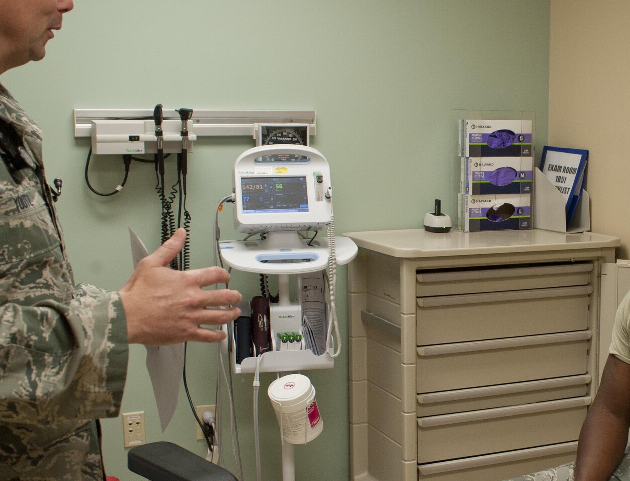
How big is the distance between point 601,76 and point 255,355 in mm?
1646

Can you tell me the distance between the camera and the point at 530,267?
260cm

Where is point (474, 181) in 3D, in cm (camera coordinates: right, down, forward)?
(61, -22, 289)

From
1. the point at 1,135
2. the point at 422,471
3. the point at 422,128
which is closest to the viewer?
the point at 1,135

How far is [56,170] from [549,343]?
1.76m

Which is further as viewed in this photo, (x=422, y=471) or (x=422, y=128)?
(x=422, y=128)

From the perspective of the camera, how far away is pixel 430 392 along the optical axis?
98.5 inches

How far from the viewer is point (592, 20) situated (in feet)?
9.43

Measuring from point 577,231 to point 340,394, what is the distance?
1.10 m

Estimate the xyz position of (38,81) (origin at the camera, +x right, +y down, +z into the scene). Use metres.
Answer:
(-0.88, -0.51, 2.50)

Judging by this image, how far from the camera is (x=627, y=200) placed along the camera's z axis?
2706mm

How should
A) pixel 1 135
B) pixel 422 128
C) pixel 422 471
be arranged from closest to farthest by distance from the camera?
1. pixel 1 135
2. pixel 422 471
3. pixel 422 128

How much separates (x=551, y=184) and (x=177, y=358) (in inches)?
78.4

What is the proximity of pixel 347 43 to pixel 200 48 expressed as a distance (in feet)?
1.78

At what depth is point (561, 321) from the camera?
2.63 meters

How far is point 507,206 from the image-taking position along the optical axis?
9.49ft

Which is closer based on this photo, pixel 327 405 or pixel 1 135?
pixel 1 135

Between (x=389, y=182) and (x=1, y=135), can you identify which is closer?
(x=1, y=135)

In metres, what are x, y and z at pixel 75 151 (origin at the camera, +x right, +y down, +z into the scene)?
(-0.79, -0.29, 2.56)

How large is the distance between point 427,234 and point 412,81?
613 mm

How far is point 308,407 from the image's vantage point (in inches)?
93.5

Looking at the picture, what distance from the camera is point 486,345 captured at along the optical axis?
2519 mm

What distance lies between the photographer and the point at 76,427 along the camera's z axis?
3.51 ft
